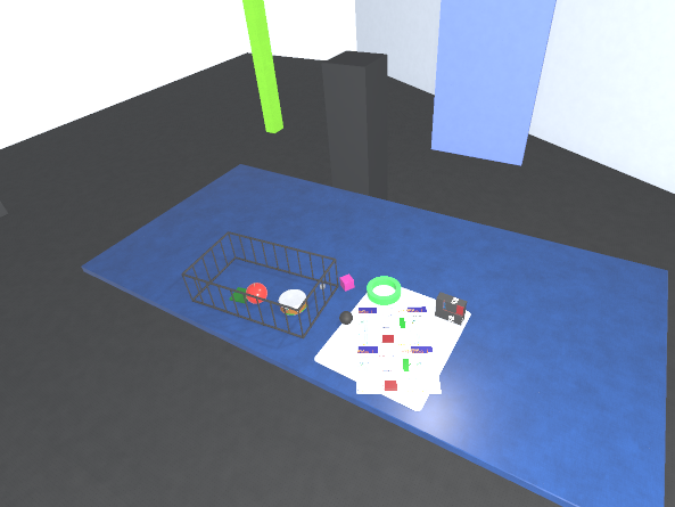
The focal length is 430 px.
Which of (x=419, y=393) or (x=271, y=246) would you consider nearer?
(x=419, y=393)

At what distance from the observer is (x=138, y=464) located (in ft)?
5.49

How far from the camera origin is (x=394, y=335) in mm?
1224

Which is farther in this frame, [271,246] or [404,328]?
[271,246]

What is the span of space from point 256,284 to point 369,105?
4.597ft

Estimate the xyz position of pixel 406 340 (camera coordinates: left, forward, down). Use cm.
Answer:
(-19.5, 120.8, 24.2)

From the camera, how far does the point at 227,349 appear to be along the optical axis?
2.08 metres

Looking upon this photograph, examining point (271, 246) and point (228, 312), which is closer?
point (228, 312)

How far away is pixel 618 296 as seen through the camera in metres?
1.27

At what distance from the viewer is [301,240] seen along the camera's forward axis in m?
1.61

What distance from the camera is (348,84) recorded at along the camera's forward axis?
228.8 centimetres

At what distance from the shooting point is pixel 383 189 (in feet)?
9.24

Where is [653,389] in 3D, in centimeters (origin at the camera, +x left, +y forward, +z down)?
(-76.9, 103.6, 32.9)

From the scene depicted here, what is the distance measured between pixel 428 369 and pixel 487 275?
0.43 metres

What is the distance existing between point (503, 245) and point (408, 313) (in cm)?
47.9

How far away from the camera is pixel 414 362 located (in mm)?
1146

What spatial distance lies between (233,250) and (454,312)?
0.78m
